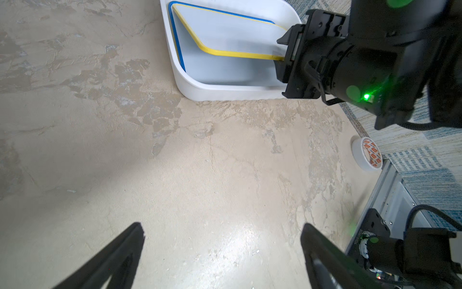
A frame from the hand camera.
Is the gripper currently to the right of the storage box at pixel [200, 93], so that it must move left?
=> Yes.
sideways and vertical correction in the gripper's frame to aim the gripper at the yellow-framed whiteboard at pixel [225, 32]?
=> Go 0.3 cm to the right and 12.3 cm up.
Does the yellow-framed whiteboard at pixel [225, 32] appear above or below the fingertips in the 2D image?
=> The yellow-framed whiteboard at pixel [225, 32] appears above the fingertips in the 2D image.
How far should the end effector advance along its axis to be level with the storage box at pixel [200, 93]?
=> Estimated 21.8 cm.
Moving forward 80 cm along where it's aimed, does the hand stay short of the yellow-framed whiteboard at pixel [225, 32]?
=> No.
